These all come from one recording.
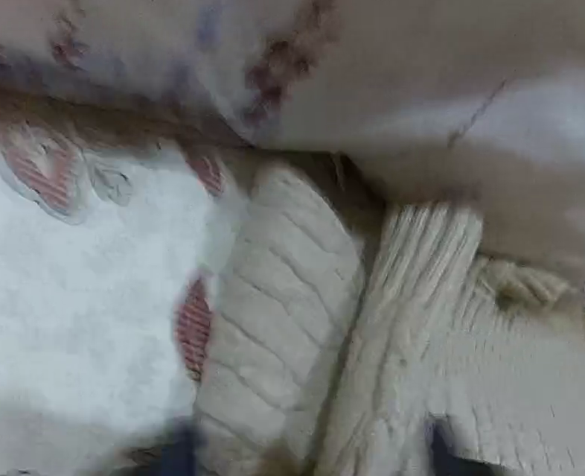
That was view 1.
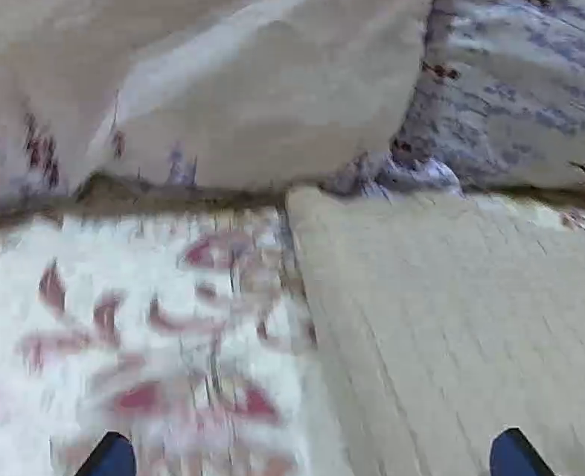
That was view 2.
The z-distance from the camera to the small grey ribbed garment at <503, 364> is 0.150 metres.
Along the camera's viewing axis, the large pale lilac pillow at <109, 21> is 0.174 metres out.
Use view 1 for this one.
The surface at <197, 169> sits 0.126 metres from the camera.
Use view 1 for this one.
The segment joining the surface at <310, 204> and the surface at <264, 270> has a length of 0.024 metres.
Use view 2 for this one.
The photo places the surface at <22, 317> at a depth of 0.190 metres.
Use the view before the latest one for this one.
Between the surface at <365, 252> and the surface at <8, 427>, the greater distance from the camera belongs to the surface at <365, 252>.
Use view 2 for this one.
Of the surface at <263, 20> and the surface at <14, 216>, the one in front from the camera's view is the surface at <263, 20>.
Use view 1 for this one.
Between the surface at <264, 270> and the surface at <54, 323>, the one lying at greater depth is the surface at <264, 270>.
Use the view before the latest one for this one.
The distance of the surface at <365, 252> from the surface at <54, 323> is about 0.090 metres.
